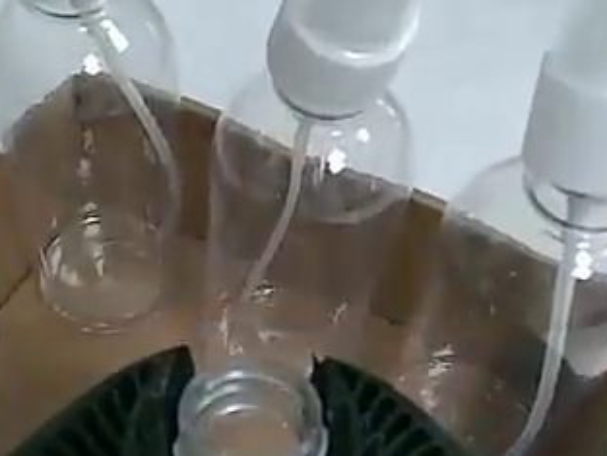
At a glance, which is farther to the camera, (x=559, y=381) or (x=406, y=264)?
(x=406, y=264)

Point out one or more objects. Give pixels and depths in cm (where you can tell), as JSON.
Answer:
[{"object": "open bottle", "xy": [247, 449]}, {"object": "cardboard box", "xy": [604, 449], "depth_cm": 18.6}]

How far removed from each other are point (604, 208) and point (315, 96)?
51 millimetres

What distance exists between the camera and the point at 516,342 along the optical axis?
175mm

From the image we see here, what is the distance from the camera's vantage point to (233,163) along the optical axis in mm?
174

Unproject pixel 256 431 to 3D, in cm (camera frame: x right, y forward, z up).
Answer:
(-0.7, 12.8, -3.0)

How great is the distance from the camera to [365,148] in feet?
0.53

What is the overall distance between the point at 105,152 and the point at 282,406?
89 millimetres

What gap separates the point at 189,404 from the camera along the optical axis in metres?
0.13

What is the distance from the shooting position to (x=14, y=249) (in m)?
0.24

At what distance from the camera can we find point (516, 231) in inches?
6.29

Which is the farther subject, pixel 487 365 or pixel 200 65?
pixel 200 65

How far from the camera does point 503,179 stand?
165mm

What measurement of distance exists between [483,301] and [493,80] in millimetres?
169

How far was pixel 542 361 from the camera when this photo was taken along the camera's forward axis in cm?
17.6

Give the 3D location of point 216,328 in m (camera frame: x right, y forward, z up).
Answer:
(-0.023, 0.231, -0.027)

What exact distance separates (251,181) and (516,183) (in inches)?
1.96

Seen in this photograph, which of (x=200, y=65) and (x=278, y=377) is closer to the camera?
(x=278, y=377)
